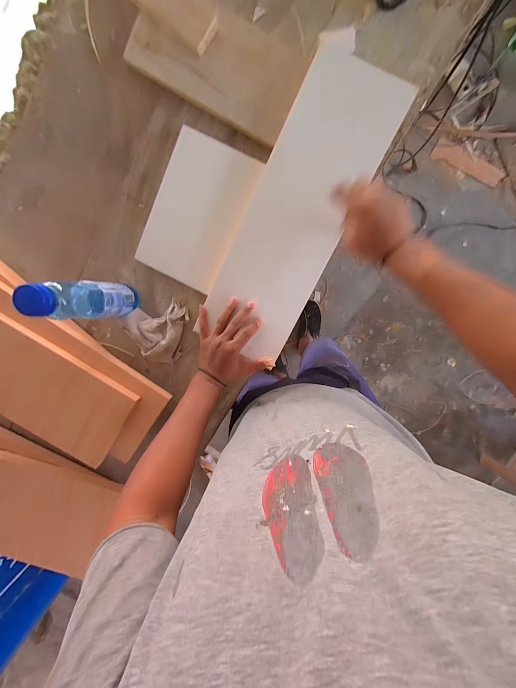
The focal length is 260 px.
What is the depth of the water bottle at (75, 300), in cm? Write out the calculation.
Endpoints: (12, 301), (139, 298)
Physical size ≈ 20.3 cm
Apparent size = √((139 − 12)² + (301 − 298)²) = 127 px
Distance from the camera = focal length × physical size ÷ apparent size = 260 × 20.3 ÷ 127 = 41.6 cm
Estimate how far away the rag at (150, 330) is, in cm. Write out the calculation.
Endpoints: (122, 320), (189, 320)
Physical size ≈ 12.9 cm
Apparent size = 189 − 122 = 67 px
Distance from the camera = focal length × physical size ÷ apparent size = 260 × 12.9 ÷ 67 = 50.1 cm
